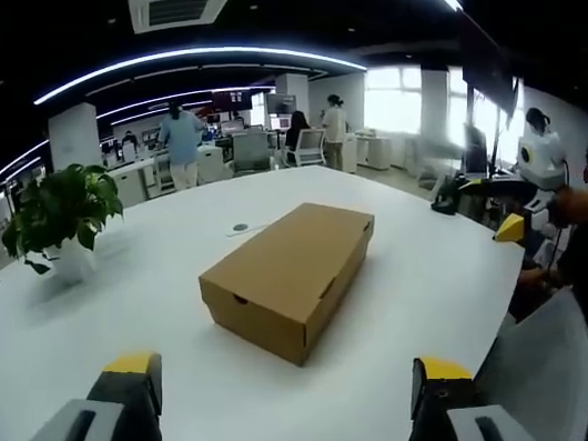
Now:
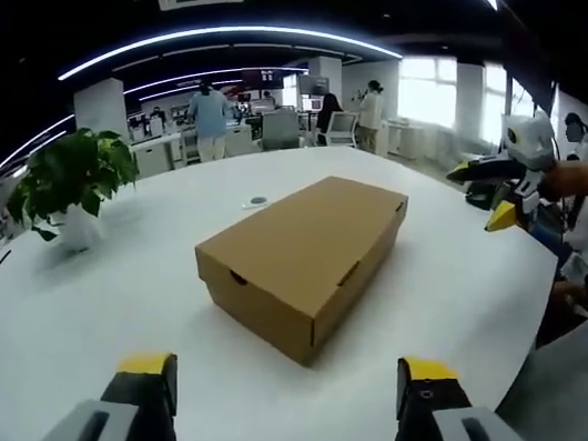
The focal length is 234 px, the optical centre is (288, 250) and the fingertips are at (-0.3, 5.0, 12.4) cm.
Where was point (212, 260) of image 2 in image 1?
[215, 287]
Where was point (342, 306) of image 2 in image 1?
[326, 311]
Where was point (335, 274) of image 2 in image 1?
[317, 289]
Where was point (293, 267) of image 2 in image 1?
[283, 287]
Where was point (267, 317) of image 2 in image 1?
[264, 328]
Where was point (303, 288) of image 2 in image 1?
[293, 300]
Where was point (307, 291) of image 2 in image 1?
[297, 302]
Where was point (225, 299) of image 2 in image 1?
[225, 317]
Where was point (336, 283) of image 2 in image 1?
[318, 296]
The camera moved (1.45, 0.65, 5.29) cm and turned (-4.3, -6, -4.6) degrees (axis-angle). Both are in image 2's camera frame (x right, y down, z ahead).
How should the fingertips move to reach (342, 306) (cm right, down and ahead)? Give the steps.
In image 1: (326, 311)
Lens distortion: small
With the camera's turn undone = (326, 311) rotated by (4.3, 6, 4.6) degrees = (346, 298)
Parallax in y = 298 - 306 = -8 px, too small to triangulate
Depth ~ 22.6 cm
Right of the camera ~ 5.4 cm
Down from the camera ~ 5.6 cm
From the fingertips = (right, down, depth) - fingertips = (5.4, 5.6, 22.6) - (-0.3, 5.0, 12.4) = (5.7, 0.6, 10.2) cm
If I closed now, would that point be between the fingertips? no
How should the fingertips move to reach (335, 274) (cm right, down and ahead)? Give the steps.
In image 1: (317, 289)
Lens distortion: small
With the camera's turn undone = (317, 289) rotated by (4.3, 6, 4.6) degrees = (339, 275)
Parallax in x = 339 - 335 = 4 px, too small to triangulate
Depth ~ 20.0 cm
Right of the camera ~ 4.1 cm
Down from the camera ~ 2.2 cm
From the fingertips = (right, down, depth) - fingertips = (4.1, 2.2, 20.0) - (-0.3, 5.0, 12.4) = (4.4, -2.8, 7.6) cm
If I closed now, would that point be between the fingertips? no
